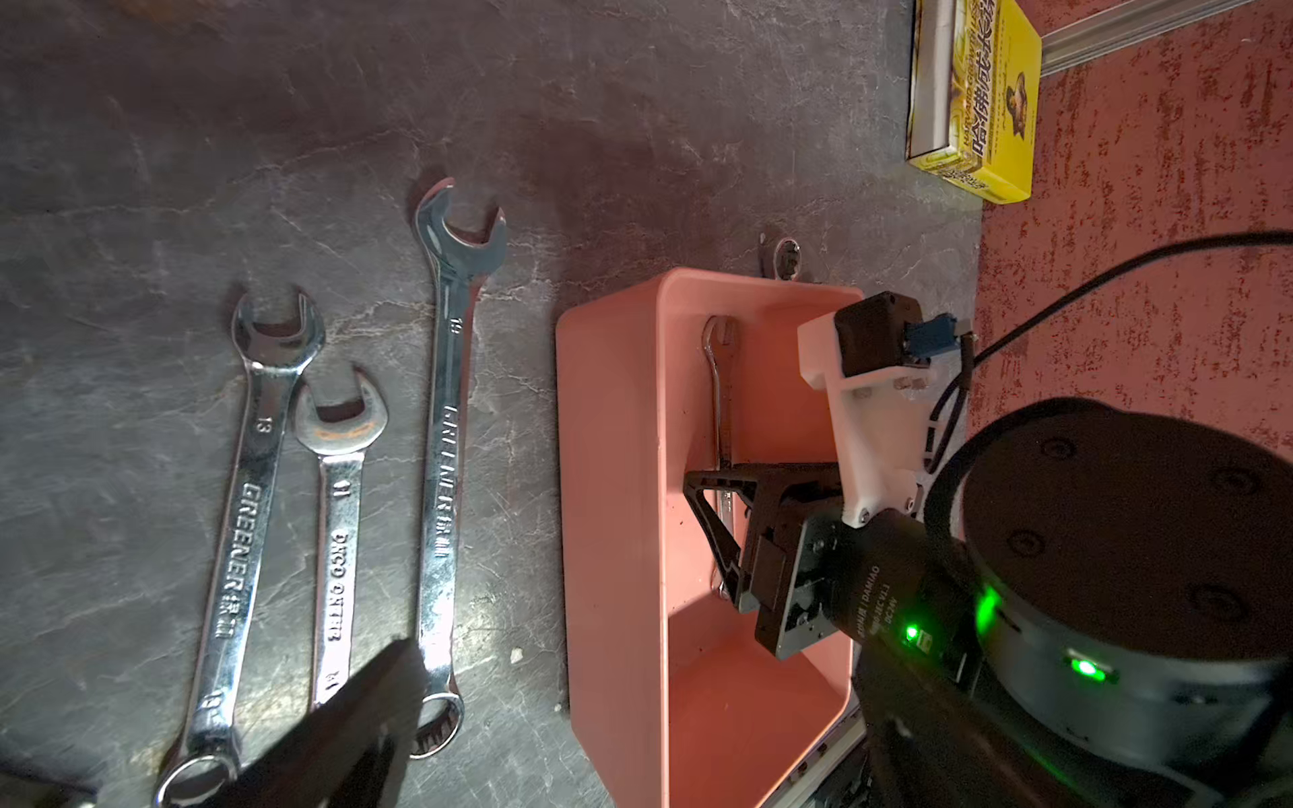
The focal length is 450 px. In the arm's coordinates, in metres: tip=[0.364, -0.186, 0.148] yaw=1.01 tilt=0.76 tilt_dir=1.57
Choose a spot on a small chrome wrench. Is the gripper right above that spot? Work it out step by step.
Small chrome wrench: pixel (339, 442)
Going straight down, the gripper lands at: (451, 502)
Error right in the picture ~ -0.040 m
Error up in the picture ~ 0.029 m
Picture right, in the arm's axes = (cos(yaw), sin(yaw)) = (cos(1.01), sin(1.01)) = (0.532, 0.847)
Picture up, in the arm's axes = (-sin(yaw), cos(yaw)) = (-0.847, 0.532)
Move = error right * picture right + error up * picture up = -0.040 * (0.532, 0.847) + 0.029 * (-0.847, 0.532) = (-0.046, -0.018) m
Target = tip + move = (0.364, -0.186) + (-0.046, -0.018) = (0.318, -0.204) m
Distance to move = sqrt((-0.046)**2 + (-0.018)**2) = 0.049 m
Lined up (within 0.02 m)? 0.049 >= 0.02, so no
